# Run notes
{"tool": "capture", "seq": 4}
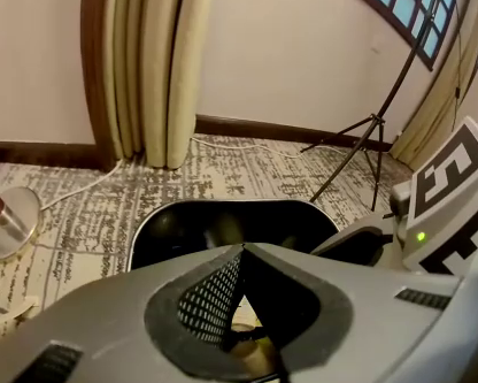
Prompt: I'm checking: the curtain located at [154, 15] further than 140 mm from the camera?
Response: yep

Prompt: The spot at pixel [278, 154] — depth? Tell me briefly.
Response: 921 mm, roughly.

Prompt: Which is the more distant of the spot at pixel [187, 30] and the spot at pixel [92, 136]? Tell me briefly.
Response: Farther: the spot at pixel [92, 136]

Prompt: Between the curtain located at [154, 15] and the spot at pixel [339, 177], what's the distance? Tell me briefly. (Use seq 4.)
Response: That's roughly 1093 mm.

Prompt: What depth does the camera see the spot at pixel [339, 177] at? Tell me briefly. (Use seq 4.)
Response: Looks like 925 mm.

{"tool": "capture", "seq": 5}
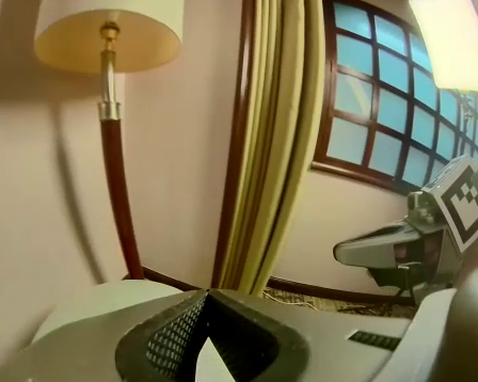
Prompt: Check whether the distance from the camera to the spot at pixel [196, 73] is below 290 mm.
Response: nope

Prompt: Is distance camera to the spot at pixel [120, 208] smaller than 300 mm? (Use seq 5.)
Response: nope

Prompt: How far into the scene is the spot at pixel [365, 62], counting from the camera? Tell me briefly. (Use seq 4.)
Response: Looks like 706 mm.

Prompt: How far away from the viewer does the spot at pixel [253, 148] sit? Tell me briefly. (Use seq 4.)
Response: Somewhere near 895 mm.

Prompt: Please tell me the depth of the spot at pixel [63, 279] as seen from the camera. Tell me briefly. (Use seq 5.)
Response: The spot at pixel [63, 279] sits about 389 mm away.

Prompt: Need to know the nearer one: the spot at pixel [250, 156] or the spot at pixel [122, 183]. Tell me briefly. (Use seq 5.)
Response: The spot at pixel [122, 183] sits closer.

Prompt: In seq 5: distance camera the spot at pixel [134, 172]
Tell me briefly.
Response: Its depth is about 762 mm.

